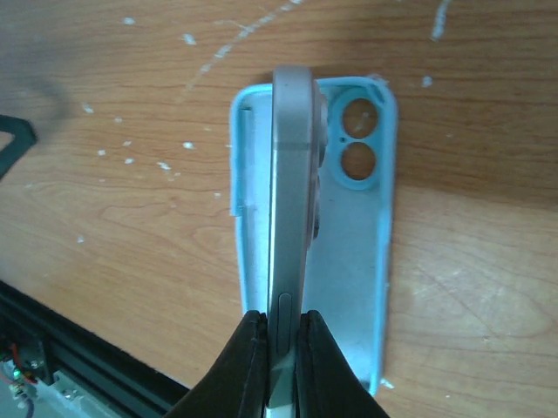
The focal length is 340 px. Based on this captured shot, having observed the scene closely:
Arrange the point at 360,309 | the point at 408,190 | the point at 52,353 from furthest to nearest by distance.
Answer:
the point at 52,353, the point at 360,309, the point at 408,190

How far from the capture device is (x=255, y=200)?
176 millimetres

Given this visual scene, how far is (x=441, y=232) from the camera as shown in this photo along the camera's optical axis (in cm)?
13.7

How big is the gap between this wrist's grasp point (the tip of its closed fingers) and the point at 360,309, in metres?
0.077

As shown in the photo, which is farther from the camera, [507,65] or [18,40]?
[18,40]

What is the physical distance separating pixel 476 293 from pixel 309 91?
117 millimetres

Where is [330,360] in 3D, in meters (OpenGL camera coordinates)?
(0.010, -0.029, -0.064)

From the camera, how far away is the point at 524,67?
11.1 cm

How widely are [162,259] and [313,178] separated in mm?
192

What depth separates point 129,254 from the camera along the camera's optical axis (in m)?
0.255

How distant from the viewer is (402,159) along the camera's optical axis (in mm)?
138

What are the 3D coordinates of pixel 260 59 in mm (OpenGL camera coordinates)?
(-9, 69, -159)

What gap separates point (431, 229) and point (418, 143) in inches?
1.40

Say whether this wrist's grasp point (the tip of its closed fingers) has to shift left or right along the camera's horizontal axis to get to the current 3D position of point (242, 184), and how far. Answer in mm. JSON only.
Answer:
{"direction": "left", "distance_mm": 20}

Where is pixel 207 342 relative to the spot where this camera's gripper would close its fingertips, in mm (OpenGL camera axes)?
(-50, -60, -138)

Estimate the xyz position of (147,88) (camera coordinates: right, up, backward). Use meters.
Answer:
(-0.078, 0.071, -0.201)

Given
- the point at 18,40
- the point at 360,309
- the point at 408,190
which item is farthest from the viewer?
the point at 18,40

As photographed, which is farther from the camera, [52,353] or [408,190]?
[52,353]

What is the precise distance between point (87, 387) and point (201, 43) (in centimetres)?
36.1

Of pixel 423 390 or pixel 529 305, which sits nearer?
pixel 529 305

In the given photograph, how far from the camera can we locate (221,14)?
0.163 m

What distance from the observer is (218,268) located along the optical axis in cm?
20.9

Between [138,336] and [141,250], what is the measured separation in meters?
0.085

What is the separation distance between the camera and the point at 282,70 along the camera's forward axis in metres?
0.068

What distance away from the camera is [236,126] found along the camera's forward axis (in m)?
0.163

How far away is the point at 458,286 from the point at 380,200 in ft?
0.156

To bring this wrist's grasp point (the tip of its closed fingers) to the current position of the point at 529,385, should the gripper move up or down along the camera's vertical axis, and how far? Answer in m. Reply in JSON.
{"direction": "down", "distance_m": 0.038}
